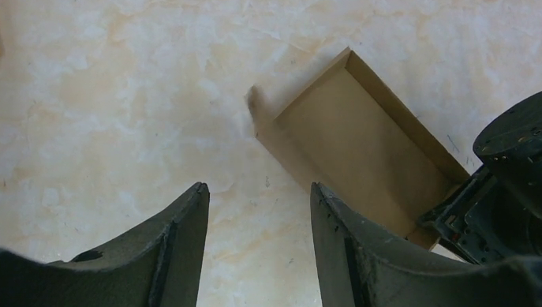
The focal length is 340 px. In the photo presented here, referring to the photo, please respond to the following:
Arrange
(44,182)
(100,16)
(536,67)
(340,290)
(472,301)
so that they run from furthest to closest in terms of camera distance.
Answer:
(536,67) → (100,16) → (44,182) → (340,290) → (472,301)

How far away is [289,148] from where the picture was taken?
13.93 inches

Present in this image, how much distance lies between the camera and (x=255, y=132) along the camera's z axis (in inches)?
13.82

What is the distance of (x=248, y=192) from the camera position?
34.0 centimetres

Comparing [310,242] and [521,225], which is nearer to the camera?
[521,225]

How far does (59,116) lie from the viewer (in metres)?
0.310

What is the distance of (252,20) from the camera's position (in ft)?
1.212

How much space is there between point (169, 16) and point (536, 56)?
46.6 cm

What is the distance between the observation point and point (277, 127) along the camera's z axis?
357 millimetres

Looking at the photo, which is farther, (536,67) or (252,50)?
(536,67)

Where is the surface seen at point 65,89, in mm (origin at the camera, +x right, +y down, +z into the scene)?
(-196, -61, 314)

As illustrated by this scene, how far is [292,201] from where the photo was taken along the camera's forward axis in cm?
34.9

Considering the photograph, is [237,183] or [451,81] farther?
[451,81]

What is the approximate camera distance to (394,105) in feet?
1.231

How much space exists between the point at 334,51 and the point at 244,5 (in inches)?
4.47

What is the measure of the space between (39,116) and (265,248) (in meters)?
0.247

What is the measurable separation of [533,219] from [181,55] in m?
0.322

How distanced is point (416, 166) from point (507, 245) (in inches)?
5.51

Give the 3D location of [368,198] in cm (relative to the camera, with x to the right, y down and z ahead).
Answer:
(10.3, 4.8, 36.7)

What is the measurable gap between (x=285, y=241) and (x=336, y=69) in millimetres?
193

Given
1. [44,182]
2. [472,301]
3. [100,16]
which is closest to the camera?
[472,301]

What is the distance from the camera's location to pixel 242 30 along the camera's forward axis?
36.5 cm

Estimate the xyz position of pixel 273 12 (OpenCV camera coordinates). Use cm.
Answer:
(0.2, -15.7, 37.6)
